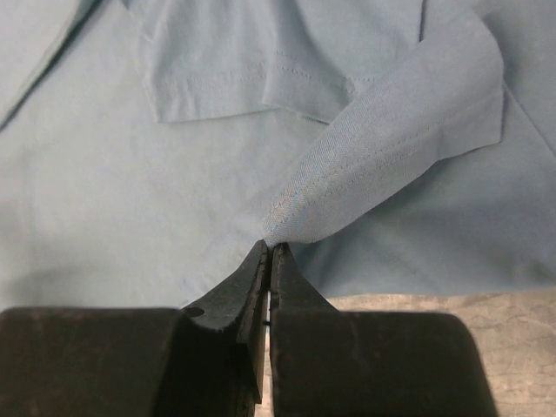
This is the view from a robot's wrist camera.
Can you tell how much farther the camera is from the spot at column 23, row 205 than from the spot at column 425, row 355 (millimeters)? 320 millimeters
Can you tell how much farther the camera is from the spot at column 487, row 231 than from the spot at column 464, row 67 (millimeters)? 26 millimeters
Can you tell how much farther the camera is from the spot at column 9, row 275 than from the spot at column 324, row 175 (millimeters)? 259 millimeters
